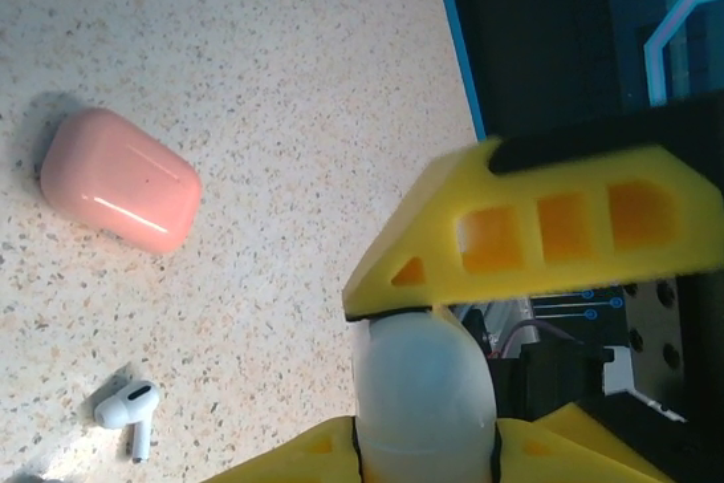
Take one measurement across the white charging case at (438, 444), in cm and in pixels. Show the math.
Physical size ≈ 2.0 cm
Opposite edges: (359, 447), (494, 442)
Size in the image = sqrt((494 - 359)^2 + (447 - 442)^2) = 135 px
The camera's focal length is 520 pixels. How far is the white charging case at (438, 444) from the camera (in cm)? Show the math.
Depth = focal length * physical size / size in the image = 520 * 2.0 / 135 = 7.7 cm
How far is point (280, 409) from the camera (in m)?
0.291
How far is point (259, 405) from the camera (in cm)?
27.6
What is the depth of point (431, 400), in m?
0.071
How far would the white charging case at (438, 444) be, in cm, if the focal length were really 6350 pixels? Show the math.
Depth = focal length * physical size / size in the image = 6350 * 2.0 / 135 = 94.1 cm
